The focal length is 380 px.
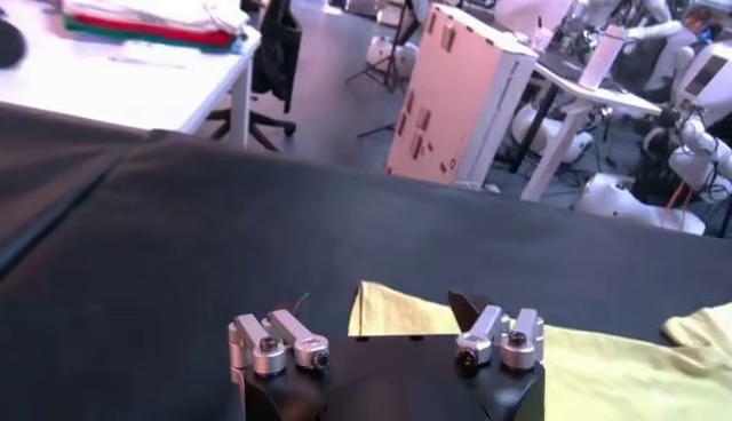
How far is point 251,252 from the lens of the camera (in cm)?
34.3

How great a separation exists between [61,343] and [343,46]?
422.3 centimetres

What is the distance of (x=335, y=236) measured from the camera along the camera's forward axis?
1.267 ft

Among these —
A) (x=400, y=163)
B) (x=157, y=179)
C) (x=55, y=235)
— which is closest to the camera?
(x=55, y=235)

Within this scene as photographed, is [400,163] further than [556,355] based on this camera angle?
Yes

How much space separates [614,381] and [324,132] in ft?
7.25

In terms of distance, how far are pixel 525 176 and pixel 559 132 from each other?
3.549ft

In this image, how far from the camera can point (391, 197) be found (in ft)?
1.52

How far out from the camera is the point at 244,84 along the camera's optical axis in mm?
956

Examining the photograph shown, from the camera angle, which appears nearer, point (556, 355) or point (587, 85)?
point (556, 355)

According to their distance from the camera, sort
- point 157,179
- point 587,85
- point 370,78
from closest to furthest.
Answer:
1. point 157,179
2. point 587,85
3. point 370,78

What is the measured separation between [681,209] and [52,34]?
2526mm

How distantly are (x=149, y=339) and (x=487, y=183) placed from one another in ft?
7.33

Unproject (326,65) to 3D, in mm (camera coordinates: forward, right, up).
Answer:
(3394, -364, 1321)

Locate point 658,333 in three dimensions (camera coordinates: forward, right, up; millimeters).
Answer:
(388, 305, -127)

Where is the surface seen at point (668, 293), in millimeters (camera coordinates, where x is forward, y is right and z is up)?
(446, 362, -98)

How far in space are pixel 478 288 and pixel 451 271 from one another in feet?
0.10

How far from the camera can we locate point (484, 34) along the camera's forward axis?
111.2 cm

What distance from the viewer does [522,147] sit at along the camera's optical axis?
2.39 meters

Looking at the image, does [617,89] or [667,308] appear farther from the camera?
[617,89]

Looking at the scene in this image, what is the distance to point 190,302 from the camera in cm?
28.9

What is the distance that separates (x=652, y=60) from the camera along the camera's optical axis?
377.4 cm

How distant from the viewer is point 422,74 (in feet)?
5.13
